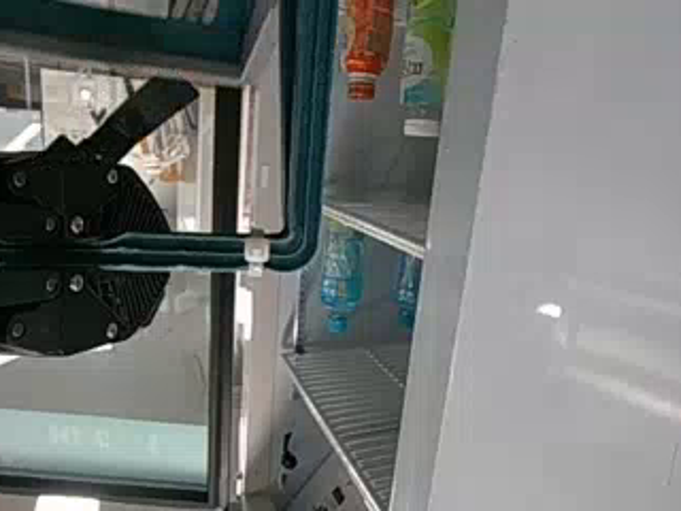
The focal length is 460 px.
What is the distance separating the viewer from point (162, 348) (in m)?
0.814

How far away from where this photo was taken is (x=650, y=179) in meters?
0.310

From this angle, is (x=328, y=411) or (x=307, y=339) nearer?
(x=328, y=411)

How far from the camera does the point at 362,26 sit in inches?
23.75

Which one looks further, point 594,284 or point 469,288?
point 594,284

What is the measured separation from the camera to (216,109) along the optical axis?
2.354 ft

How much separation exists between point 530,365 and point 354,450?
347 millimetres

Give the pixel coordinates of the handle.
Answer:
(305, 128)

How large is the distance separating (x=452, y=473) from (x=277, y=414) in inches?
22.83

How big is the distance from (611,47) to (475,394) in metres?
0.224

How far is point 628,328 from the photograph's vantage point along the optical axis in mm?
338

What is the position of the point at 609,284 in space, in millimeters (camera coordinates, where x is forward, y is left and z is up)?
(321, -181, -19)

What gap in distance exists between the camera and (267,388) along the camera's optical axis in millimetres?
827

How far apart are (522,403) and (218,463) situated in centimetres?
68.5

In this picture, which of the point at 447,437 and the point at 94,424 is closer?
the point at 447,437

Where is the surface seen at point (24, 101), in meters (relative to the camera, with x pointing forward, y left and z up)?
(0.687, 0.495, 0.242)

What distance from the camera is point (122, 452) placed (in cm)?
84.5

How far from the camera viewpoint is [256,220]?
0.774m
